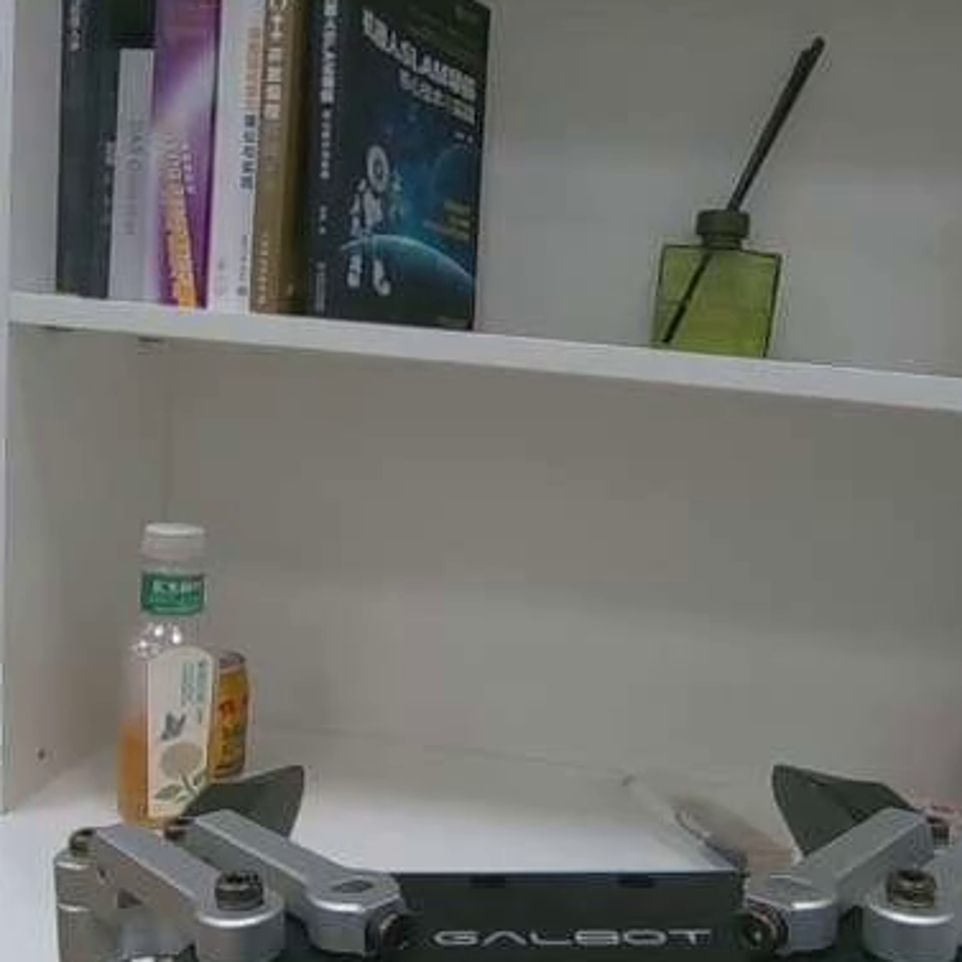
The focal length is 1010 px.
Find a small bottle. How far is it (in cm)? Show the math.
Position in the image: (731, 304)
Endpoints: (660, 275), (777, 287)
Size in the image = √((777 - 660)² + (287 - 275)²) = 118 px
Physical size ≈ 8.4 cm
Depth = focal length · physical size / size in the image = 1010 · 8.4 / 118 = 71.9 cm
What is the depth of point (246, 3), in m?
0.582
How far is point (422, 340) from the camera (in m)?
0.556
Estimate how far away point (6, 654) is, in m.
0.633
